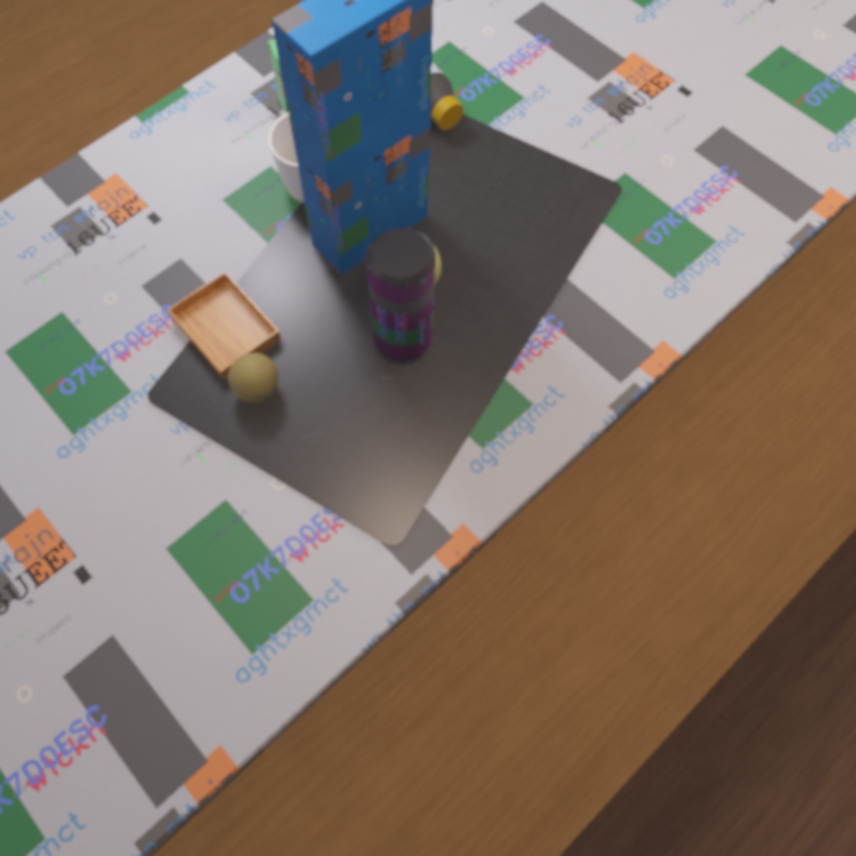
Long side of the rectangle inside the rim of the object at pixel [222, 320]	8.1 cm
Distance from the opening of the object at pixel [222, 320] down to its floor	1.4 cm
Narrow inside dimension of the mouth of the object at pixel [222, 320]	6.1 cm
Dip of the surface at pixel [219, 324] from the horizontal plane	0°
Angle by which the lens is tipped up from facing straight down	24°
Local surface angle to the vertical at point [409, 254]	90°
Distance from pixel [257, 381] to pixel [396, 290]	15.0 cm
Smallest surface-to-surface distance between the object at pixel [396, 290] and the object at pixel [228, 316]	8.4 cm
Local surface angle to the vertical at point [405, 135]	0°
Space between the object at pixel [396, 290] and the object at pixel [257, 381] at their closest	9.0 cm
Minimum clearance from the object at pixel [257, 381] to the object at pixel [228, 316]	0.6 cm
